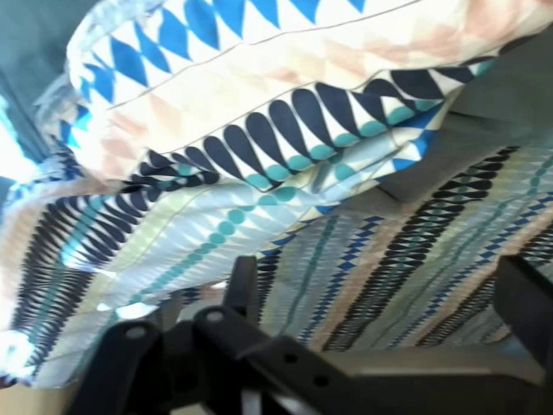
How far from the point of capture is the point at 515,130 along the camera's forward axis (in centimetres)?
47.5

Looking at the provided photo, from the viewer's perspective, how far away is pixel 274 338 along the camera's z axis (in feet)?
0.32

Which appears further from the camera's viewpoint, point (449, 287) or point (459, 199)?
point (449, 287)

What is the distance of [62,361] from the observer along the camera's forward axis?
3.351 feet

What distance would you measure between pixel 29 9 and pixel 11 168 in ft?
0.84

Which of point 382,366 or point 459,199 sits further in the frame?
point 382,366

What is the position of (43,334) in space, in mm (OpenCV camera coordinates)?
(-483, 264, 942)

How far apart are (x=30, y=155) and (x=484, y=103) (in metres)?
0.54

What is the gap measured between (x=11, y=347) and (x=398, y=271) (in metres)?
0.85

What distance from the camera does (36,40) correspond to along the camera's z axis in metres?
0.44

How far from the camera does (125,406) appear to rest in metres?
0.09

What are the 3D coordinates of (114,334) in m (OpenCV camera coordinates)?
(-0.039, 0.031, 0.108)

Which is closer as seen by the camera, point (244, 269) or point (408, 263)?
point (244, 269)

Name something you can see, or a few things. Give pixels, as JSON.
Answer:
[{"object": "folded blanket", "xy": [267, 131]}]

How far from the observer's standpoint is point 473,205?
2.353 feet

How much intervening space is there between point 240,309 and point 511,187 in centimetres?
67.8

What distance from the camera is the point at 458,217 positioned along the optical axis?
0.75 metres

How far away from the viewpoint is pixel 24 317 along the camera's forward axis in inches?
34.76
